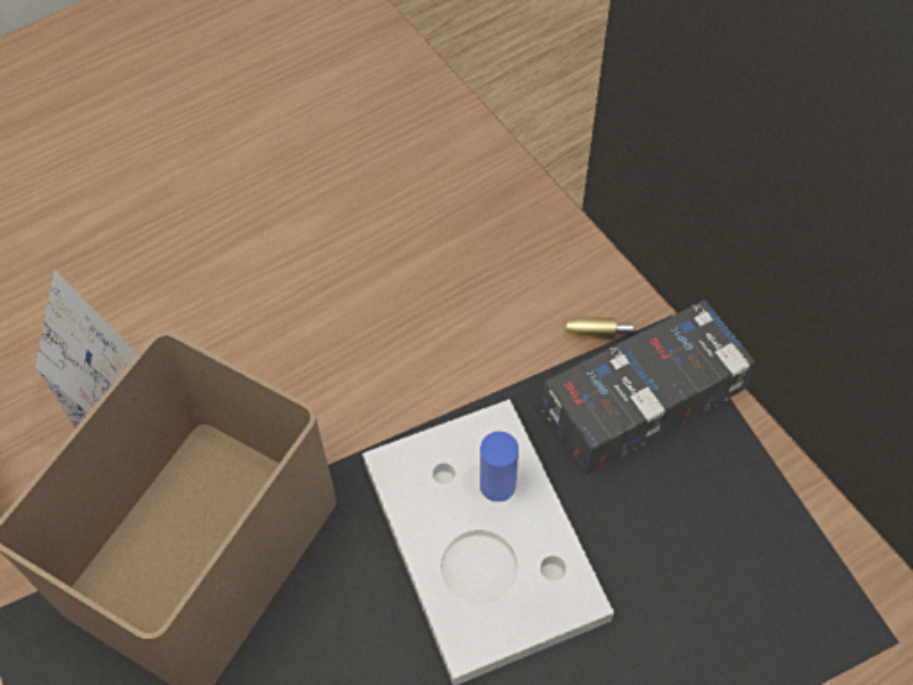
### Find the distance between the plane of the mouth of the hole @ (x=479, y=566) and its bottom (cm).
0.8 centimetres

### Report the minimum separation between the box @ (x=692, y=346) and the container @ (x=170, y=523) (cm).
12.3 centimetres

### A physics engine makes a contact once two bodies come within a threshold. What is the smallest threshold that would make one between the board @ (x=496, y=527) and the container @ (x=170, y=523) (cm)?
2.1 centimetres

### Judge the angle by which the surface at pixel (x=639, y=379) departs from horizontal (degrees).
0 deg

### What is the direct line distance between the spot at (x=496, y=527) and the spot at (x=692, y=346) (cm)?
14.5 centimetres

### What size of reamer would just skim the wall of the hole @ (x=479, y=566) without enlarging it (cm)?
3.9 centimetres

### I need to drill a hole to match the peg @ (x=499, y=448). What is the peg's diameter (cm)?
1.9 centimetres

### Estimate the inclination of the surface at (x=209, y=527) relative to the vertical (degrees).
90 deg

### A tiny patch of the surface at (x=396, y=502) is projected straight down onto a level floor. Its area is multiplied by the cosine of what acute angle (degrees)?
1 deg

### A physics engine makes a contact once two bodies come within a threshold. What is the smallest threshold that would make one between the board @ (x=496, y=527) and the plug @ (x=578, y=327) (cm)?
5.8 centimetres

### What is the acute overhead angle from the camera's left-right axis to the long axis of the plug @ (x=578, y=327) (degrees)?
3 deg

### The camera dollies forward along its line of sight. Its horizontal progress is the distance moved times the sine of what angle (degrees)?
31 deg

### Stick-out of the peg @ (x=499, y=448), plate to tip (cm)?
4.4 centimetres

